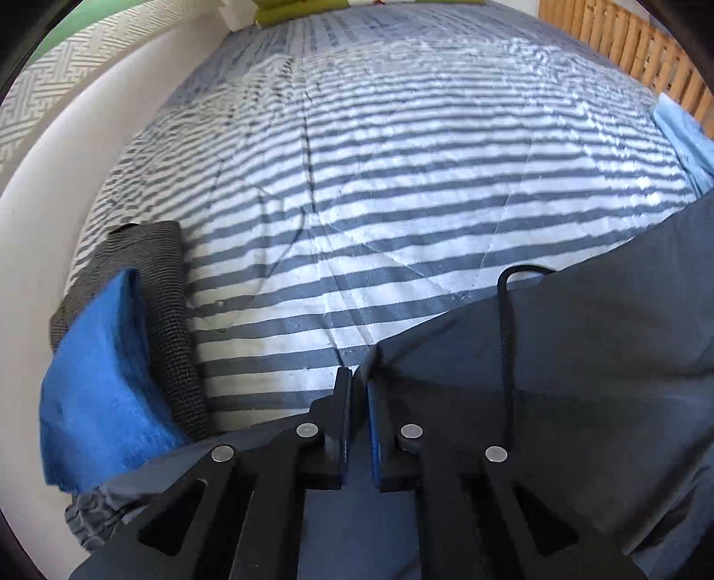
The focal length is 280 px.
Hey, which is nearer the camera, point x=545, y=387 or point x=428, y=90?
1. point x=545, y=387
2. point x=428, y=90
1
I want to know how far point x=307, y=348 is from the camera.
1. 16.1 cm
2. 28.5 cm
1
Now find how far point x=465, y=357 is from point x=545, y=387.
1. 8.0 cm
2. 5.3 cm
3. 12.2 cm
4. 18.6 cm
2
